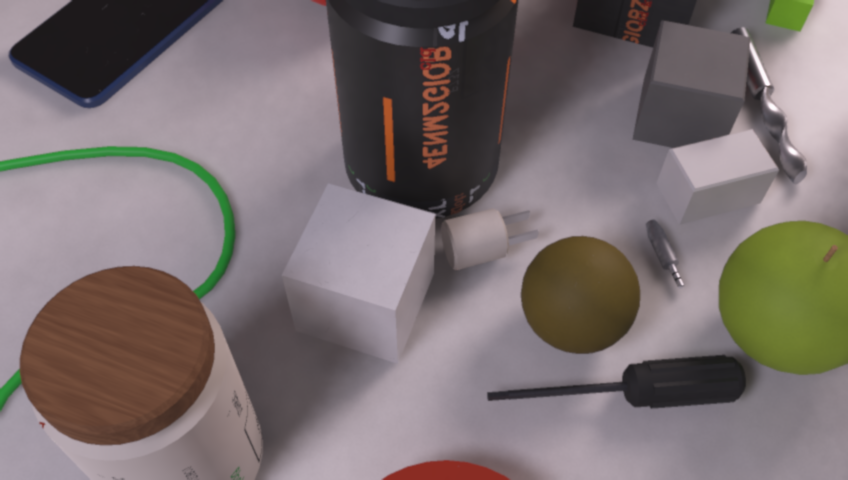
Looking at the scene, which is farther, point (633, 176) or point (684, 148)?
point (633, 176)

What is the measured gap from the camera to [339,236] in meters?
0.414

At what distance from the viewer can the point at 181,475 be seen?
0.339 m

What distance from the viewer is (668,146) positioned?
0.512 metres

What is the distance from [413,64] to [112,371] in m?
0.175

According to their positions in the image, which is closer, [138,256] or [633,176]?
[138,256]

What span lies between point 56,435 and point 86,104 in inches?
10.49

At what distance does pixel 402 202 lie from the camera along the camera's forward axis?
46.8 centimetres

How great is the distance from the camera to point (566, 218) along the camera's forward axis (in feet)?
1.598

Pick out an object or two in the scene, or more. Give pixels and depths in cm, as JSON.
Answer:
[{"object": "jar", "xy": [139, 381], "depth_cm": 30.6}, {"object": "block", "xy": [716, 176], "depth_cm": 46.3}]

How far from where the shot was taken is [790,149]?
502mm

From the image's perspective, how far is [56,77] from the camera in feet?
1.744

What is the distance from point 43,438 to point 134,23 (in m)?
0.267

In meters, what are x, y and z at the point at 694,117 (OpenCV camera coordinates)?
(0.148, -0.067, 0.488)

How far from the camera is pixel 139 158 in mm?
509

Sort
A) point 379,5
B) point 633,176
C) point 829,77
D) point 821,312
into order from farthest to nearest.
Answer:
point 829,77 → point 633,176 → point 821,312 → point 379,5

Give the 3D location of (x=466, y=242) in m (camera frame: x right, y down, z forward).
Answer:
(0.021, 0.001, 0.449)

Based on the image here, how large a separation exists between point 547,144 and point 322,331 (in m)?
0.175
